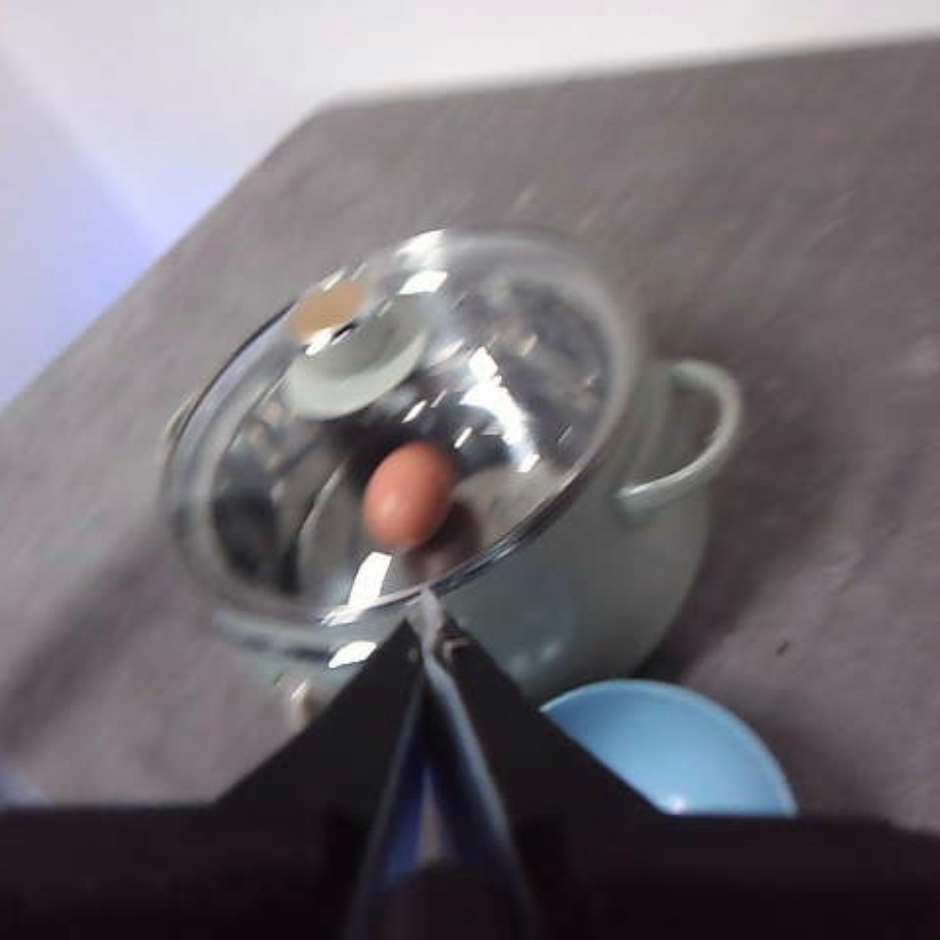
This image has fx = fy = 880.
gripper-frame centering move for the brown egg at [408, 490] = left 0.4 in, then down 3.7 in
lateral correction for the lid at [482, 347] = right 1.1 in
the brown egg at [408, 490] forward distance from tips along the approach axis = 11.2 in
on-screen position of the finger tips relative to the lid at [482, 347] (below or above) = below
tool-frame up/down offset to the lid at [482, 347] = down 1.5 in
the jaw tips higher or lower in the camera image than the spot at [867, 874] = higher
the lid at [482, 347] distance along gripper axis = 13.7 in
